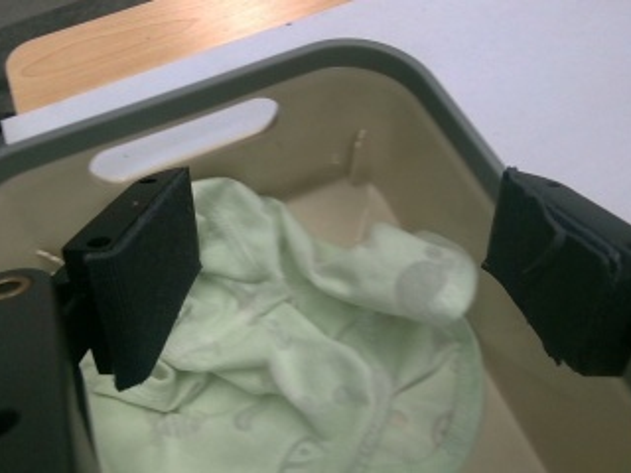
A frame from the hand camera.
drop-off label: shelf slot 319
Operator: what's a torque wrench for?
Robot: It tightens a bolt or nut to a set torque so it isn't too loose or too tight.
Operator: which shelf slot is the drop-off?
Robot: The drop-off is shelf slot 319.
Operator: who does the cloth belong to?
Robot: I can't tell who owns it from the photo.
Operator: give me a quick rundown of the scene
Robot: Two black gripper jaws are open over a beige plastic bin with a darker rim and a slot in its side. A crumpled, pale green patterned cloth lies inside. The bin sits on a white surface, with a piece of light wood-look material behind it.
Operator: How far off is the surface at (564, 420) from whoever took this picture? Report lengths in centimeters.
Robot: 16.0 cm.
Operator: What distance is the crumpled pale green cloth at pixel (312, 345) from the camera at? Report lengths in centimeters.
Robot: 17.6 cm.
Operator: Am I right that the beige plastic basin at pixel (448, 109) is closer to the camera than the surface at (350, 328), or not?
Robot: Yes.
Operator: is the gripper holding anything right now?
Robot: No, the jaws are open with nothing gripped between them.
